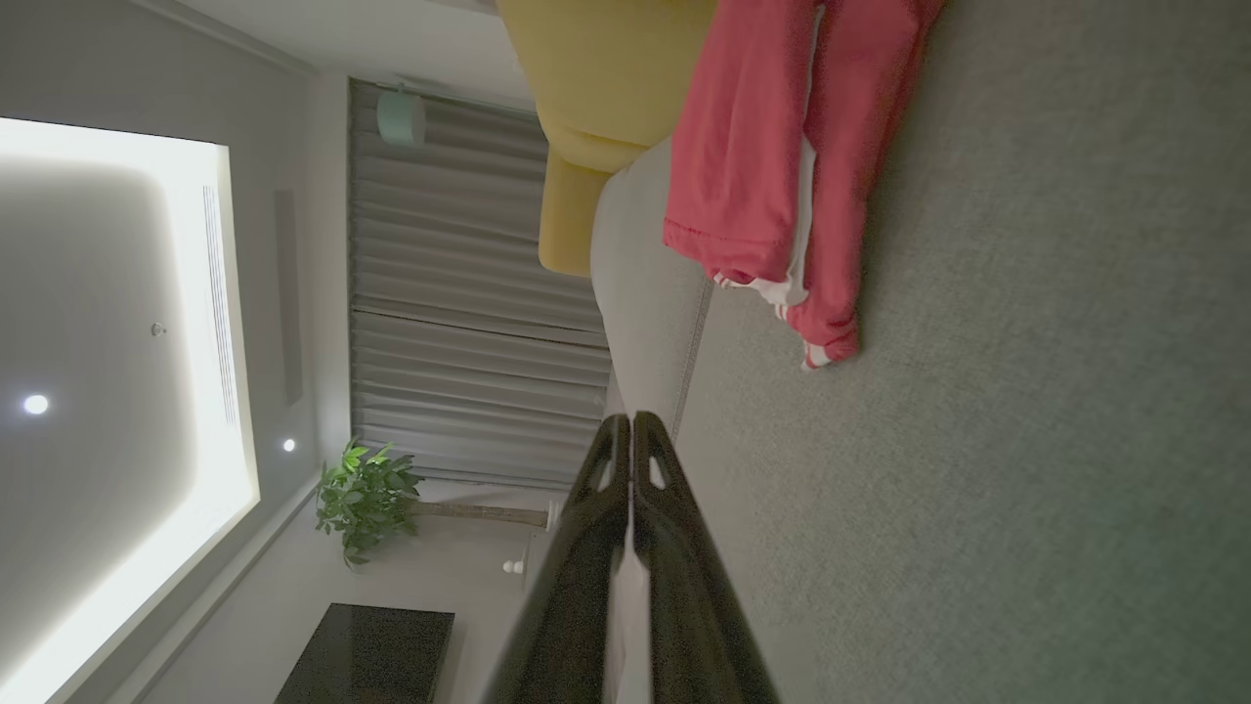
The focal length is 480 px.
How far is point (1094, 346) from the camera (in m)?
0.112
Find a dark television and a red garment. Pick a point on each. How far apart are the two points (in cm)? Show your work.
Dark television: at (371, 658), depth ≈ 245.1 cm
Red garment: at (745, 118), depth ≈ 20.5 cm
Gap in the image plane ≈ 202.1 cm
Depth gap = 245.1 − 20.5 = 224.6 cm
Straight-line distance = √(gap in the image plane² + depth gap²) = √(202.1² + 224.6²) = 302.1 cm
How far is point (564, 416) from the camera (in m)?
4.009
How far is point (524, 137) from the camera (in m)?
3.256
